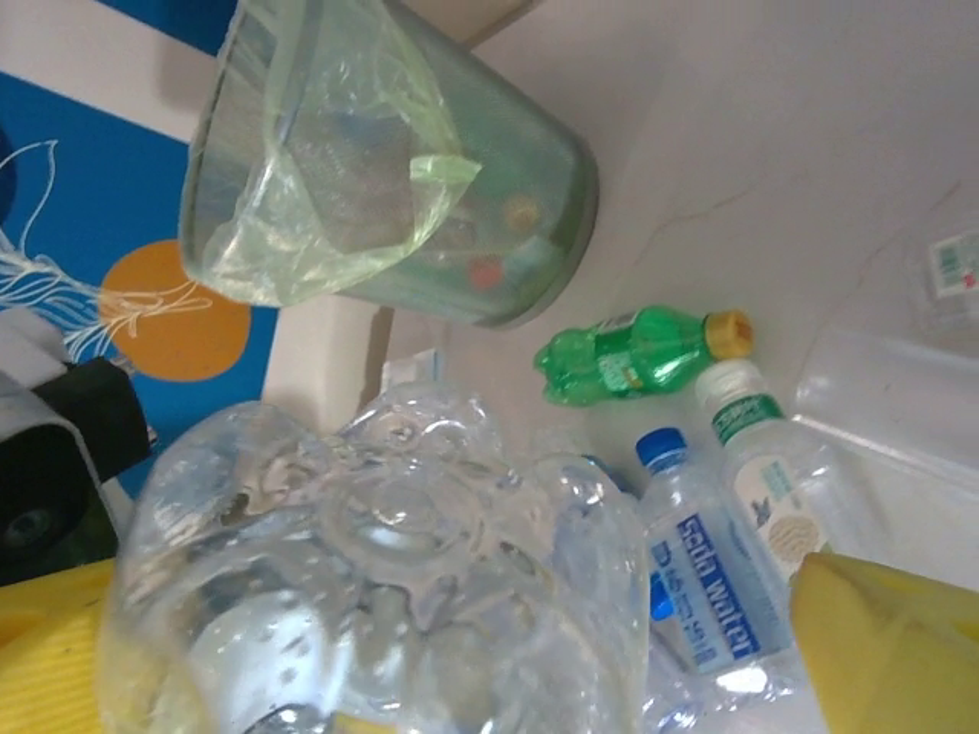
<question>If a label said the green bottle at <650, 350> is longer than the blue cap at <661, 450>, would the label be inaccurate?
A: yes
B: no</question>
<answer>B</answer>
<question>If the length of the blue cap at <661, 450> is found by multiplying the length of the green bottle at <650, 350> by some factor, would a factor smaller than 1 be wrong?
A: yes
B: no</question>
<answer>B</answer>
